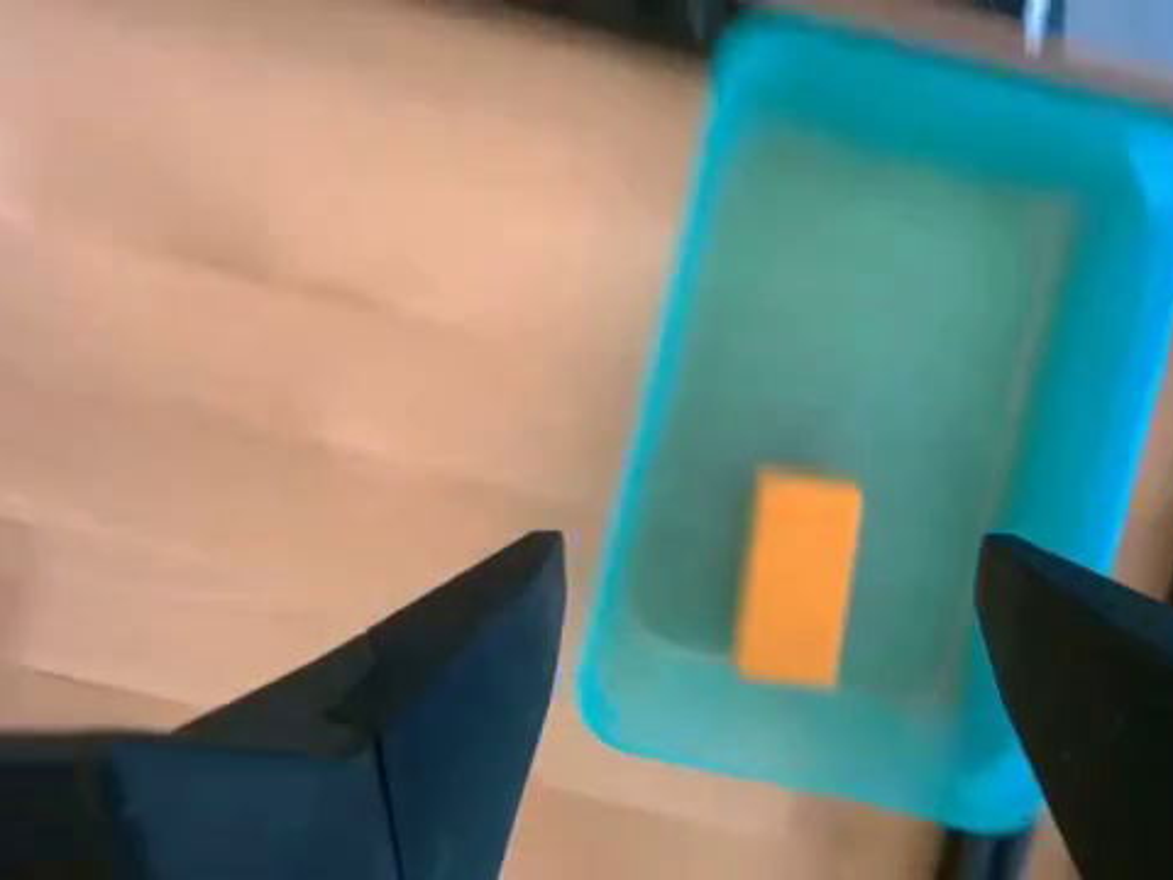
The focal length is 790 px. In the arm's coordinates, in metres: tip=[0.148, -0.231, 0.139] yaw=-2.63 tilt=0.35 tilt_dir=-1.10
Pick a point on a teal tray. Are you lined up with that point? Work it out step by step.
Teal tray: pixel (895, 367)
Spot straight below the gripper: (722, 488)
Offset right in the picture ~ 0.057 m
Offset up in the picture ~ 0.040 m
Picture right, in the arm's axes = (cos(yaw), sin(yaw)) = (cos(-2.63), sin(-2.63)) = (-0.872, -0.490)
Picture up, in the arm's axes = (-sin(yaw), cos(yaw)) = (0.490, -0.872)
Move = offset right * picture right + offset up * picture up = 0.057 * (-0.872, -0.490) + 0.040 * (0.490, -0.872) = (-0.030, -0.063) m
Goal = tip + move = (0.148, -0.231) + (-0.030, -0.063) = (0.118, -0.294) m
Distance to move = sqrt((-0.030)**2 + (-0.063)**2) = 0.070 m
Lined up (within 0.02 m)? 0.070 >= 0.02, so no
